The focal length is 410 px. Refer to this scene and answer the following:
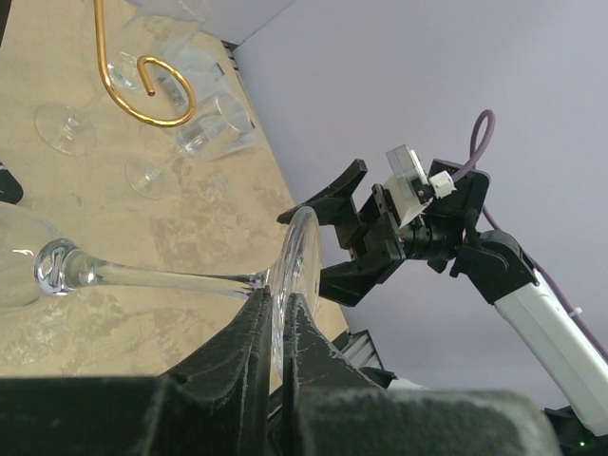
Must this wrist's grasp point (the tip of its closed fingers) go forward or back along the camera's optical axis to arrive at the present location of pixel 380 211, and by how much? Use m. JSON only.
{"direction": "forward", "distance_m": 0.302}

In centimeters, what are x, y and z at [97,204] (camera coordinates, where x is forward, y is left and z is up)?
(50.1, 25.5, 2.9)

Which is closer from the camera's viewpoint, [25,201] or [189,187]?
[25,201]

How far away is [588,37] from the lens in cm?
66.9

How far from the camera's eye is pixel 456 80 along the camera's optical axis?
2.522 feet

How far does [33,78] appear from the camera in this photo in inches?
19.68

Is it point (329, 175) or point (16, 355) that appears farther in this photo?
point (329, 175)

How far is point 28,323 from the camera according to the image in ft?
1.271

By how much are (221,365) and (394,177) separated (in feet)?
1.227

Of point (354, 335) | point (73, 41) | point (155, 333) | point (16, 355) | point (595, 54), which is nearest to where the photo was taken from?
point (16, 355)

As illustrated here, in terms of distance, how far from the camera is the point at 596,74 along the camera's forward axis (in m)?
0.671

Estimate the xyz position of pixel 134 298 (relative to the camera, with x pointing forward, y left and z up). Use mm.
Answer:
(489, 204, -85)

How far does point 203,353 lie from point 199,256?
530 mm

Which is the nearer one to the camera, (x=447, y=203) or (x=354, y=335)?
(x=447, y=203)

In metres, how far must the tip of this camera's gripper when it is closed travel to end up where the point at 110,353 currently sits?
0.370

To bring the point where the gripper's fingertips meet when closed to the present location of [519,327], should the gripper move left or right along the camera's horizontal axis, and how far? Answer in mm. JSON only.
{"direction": "right", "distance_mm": 251}

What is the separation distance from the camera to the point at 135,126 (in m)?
0.606

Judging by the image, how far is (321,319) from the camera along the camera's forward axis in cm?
79.6

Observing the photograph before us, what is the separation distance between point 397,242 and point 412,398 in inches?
15.05

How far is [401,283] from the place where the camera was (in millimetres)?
858

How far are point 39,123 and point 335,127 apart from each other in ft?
1.873

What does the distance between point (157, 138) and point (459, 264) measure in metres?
0.475

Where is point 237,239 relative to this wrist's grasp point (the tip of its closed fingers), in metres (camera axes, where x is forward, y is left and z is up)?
(0.542, 0.103, 0.005)

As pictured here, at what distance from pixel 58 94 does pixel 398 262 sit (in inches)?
18.57

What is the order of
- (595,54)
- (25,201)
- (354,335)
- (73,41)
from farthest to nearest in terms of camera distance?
(354,335)
(595,54)
(73,41)
(25,201)

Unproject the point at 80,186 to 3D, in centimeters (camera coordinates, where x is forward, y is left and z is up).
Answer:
(49.2, 27.2, 5.0)

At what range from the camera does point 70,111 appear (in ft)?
1.714
